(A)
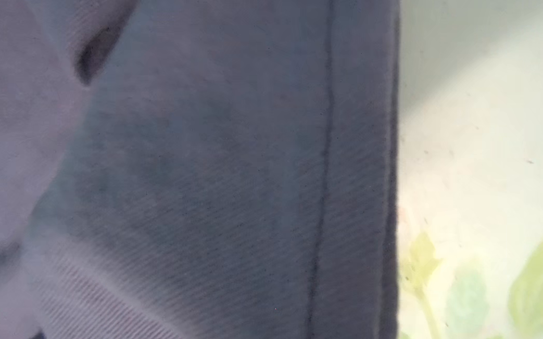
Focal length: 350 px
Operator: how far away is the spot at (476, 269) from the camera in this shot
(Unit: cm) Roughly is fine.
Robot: 15
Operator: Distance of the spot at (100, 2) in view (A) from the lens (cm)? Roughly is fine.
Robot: 14
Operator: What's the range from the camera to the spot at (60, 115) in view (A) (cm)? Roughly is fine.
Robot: 19
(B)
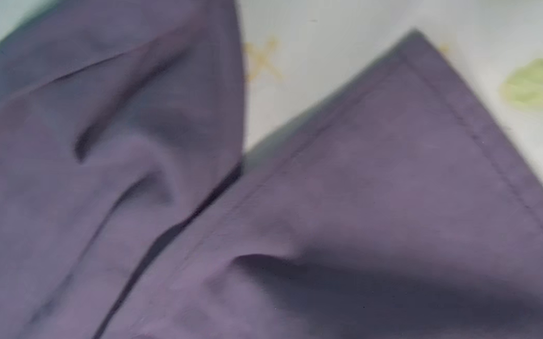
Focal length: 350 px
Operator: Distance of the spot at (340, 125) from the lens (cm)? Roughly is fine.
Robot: 19
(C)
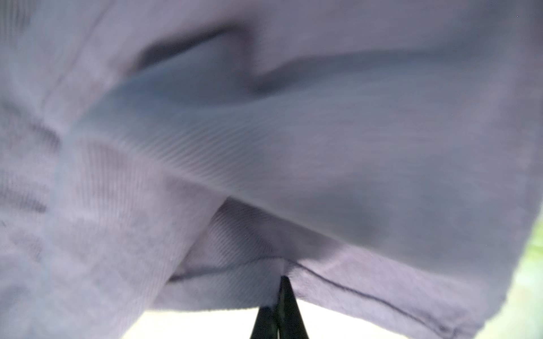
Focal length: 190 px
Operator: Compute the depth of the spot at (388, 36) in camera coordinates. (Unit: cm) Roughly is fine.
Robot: 8
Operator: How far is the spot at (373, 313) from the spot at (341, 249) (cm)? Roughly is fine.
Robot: 5
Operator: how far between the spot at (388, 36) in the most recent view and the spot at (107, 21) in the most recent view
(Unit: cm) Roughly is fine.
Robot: 10
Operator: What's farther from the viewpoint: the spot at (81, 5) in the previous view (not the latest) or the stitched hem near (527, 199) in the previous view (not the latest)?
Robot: spot at (81, 5) in the previous view (not the latest)
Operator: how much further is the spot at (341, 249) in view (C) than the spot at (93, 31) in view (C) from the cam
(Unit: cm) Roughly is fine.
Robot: 4
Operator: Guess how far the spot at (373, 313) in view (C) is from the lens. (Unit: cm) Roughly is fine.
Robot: 11
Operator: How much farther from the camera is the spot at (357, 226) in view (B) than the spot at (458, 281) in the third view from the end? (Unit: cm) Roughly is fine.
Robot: 4
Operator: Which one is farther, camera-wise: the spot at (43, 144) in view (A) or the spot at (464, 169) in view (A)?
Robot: spot at (43, 144) in view (A)
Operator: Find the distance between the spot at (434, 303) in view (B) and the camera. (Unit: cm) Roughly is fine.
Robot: 17
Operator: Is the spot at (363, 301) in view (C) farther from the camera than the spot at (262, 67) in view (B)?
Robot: No
